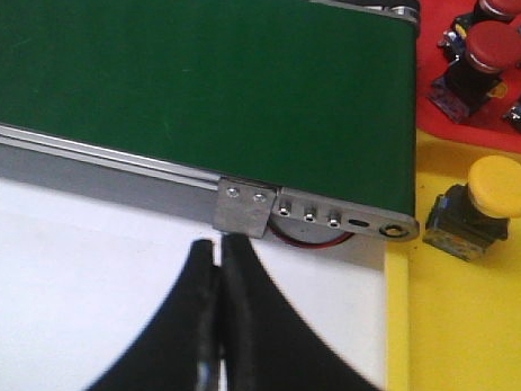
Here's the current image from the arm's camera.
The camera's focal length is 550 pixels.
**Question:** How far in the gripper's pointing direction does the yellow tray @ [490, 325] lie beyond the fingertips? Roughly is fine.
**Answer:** Around 0.18 m

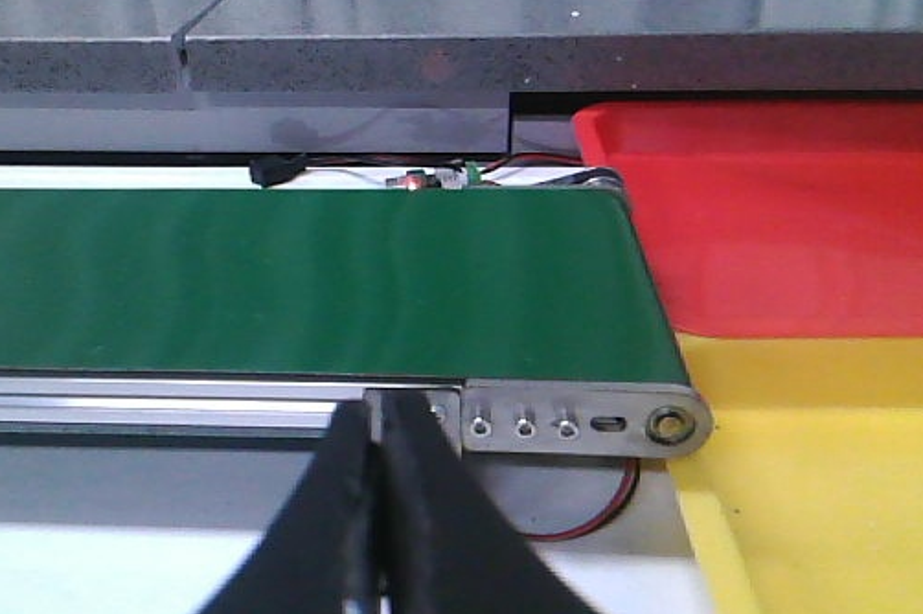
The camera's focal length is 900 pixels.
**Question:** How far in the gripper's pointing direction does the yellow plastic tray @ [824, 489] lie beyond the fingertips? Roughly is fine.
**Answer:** Around 0.19 m

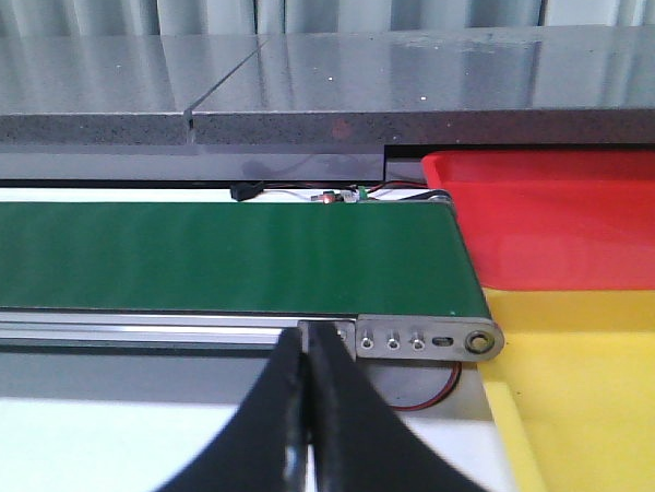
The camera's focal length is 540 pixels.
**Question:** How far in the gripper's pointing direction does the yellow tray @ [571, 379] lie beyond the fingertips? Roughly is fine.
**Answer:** Around 0.19 m

